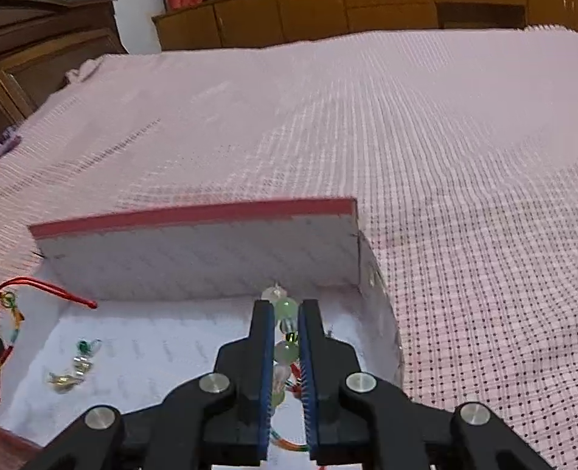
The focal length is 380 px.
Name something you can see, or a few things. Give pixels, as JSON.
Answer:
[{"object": "pale green bead bracelet", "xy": [283, 352]}]

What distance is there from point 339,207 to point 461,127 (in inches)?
12.00

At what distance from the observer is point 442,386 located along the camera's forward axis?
190 mm

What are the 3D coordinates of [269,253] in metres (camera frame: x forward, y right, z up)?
(0.257, -0.013, -0.013)

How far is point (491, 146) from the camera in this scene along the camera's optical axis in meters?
0.38

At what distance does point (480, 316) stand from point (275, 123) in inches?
16.47

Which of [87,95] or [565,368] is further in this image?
[87,95]

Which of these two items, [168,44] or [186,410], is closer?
[186,410]

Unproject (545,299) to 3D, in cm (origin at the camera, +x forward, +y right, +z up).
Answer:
(20.8, 17.4, -4.6)

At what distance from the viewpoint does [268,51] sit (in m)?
1.03

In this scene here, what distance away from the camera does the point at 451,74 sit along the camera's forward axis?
1.978ft

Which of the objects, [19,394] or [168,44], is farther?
[168,44]

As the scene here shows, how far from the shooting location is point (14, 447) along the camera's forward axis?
174 mm

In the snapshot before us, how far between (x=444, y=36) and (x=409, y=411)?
3.494ft

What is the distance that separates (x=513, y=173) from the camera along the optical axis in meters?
0.33

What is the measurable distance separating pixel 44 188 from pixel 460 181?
615 millimetres

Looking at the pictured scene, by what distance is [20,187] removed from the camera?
0.54 meters

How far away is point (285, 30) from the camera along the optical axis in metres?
1.86
